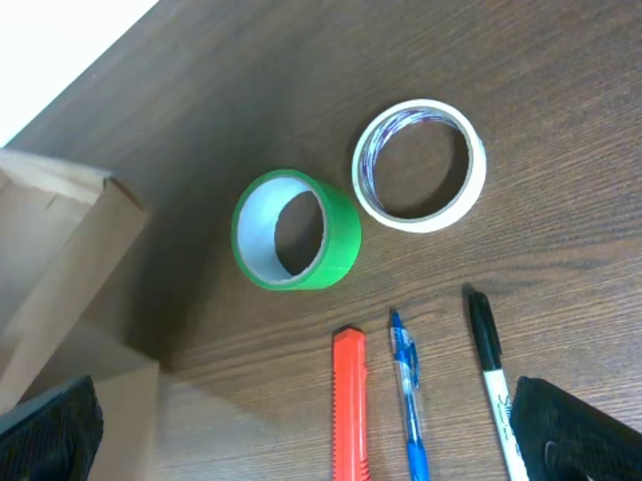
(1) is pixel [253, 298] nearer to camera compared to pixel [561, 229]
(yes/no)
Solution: no
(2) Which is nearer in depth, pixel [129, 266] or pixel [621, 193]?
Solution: pixel [621, 193]
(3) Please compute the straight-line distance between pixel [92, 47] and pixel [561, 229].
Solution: 21.7 in
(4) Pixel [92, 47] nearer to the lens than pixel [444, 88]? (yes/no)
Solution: no
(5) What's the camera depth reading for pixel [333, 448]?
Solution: 13.1 in
